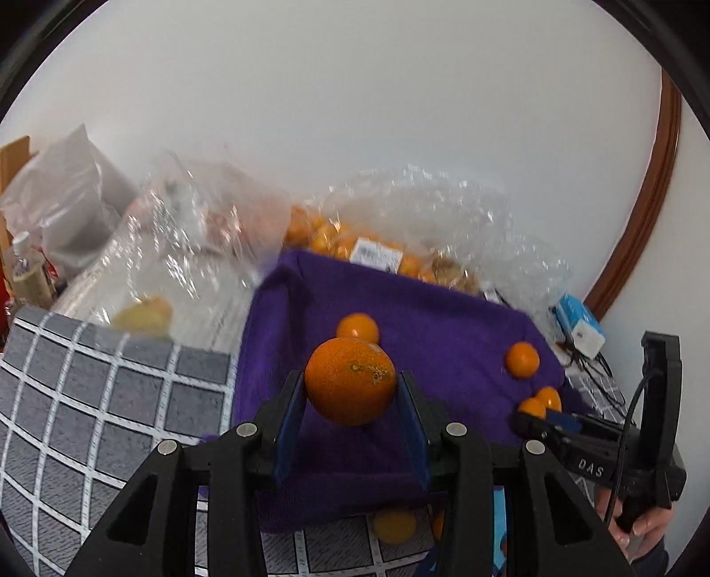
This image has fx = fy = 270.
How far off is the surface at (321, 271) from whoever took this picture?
About 25.6 centimeters

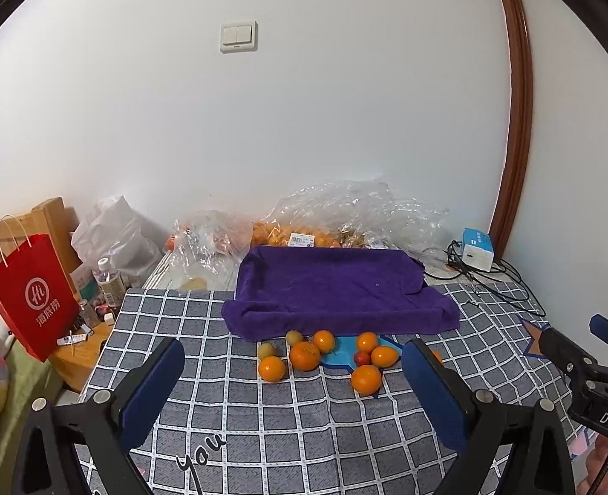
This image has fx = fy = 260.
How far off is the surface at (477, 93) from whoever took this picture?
About 52.2 centimeters

